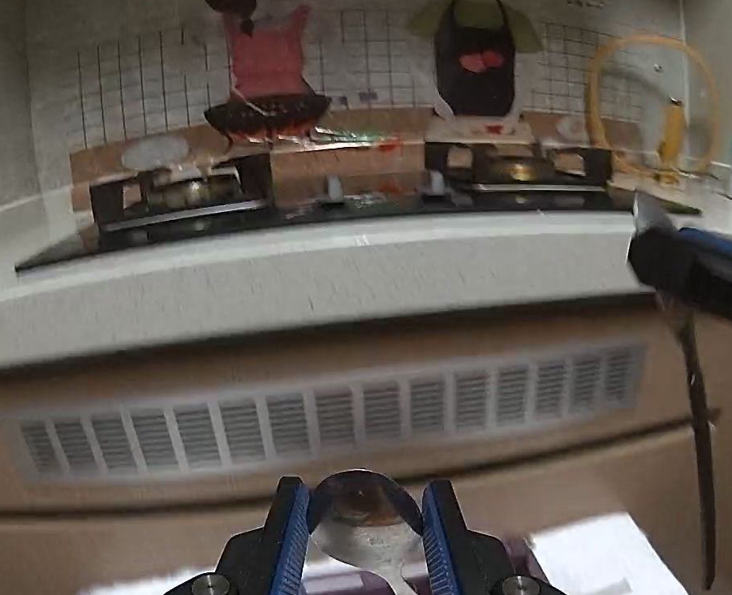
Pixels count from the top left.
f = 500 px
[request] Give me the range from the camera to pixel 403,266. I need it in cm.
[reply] Maybe 32.7 cm.
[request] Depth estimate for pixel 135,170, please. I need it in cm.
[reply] The depth is 80.7 cm.
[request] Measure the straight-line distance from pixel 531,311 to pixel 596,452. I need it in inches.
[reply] Around 7.5 in.
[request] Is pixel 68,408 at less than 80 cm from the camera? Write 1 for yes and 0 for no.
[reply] 1
